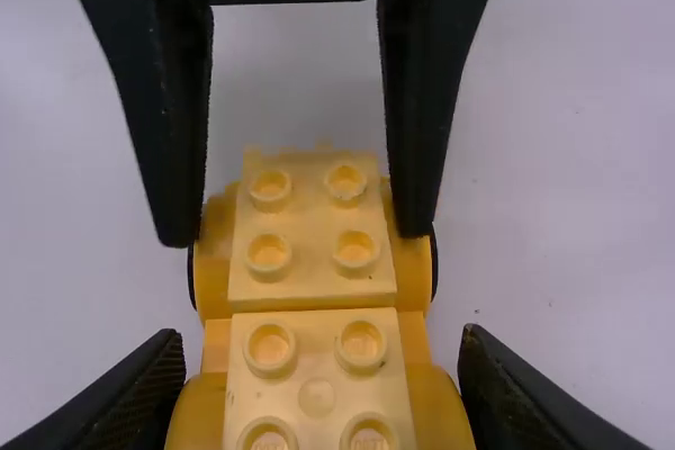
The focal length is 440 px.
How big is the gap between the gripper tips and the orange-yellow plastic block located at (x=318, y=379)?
Approximately 19 millimetres

